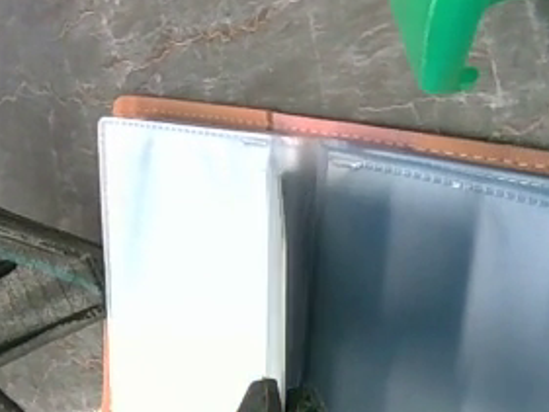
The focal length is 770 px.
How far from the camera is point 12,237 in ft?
0.689

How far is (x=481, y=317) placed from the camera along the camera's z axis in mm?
140

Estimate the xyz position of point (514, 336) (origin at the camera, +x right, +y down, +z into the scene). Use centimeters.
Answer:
(4.3, 2.4, 13.5)

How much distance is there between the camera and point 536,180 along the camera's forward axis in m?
0.131

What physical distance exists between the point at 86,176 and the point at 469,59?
140 mm

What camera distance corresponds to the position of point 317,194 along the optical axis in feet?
0.552

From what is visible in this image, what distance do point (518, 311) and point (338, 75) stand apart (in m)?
0.064

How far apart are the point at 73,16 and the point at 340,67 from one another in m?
0.107

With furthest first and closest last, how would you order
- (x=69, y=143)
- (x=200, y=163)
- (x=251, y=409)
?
(x=69, y=143)
(x=200, y=163)
(x=251, y=409)

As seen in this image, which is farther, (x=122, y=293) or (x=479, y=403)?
(x=122, y=293)

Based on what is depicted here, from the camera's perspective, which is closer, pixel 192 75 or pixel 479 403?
pixel 479 403

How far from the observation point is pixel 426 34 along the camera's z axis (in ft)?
0.292

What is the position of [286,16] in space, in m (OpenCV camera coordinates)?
(0.003, -0.041, 0.176)

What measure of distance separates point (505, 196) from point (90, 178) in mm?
146

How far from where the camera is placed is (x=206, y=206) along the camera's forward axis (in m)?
0.188

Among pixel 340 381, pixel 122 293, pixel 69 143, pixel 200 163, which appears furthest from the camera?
pixel 69 143

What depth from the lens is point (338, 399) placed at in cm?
16.8

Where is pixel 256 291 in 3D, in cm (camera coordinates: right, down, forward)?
(-0.4, 2.0, 17.9)

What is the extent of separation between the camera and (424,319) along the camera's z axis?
0.490 feet

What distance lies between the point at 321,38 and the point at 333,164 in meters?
0.028

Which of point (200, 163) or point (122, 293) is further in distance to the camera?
point (122, 293)

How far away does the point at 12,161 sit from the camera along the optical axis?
28.0cm

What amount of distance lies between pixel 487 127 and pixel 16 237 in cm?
13.0
